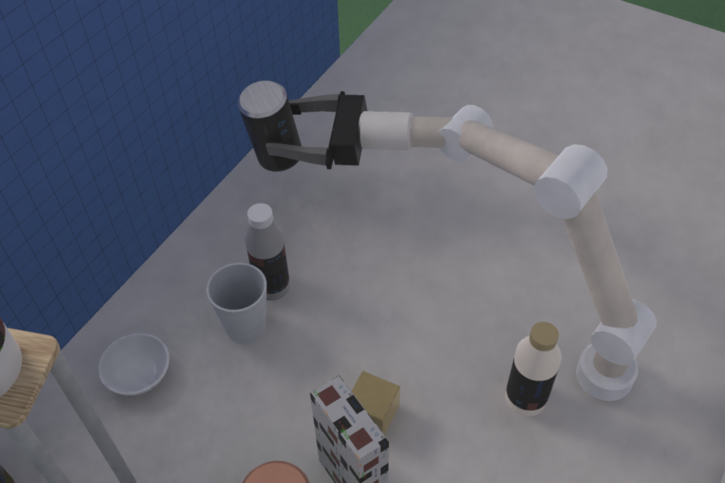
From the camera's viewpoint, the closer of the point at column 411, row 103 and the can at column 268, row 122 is the can at column 268, row 122.
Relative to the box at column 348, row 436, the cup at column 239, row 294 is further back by 10.4 inches.
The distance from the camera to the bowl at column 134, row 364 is 41.1 inches.
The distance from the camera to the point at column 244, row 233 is 46.4 inches.
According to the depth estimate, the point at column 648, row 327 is 36.5 inches from the camera.
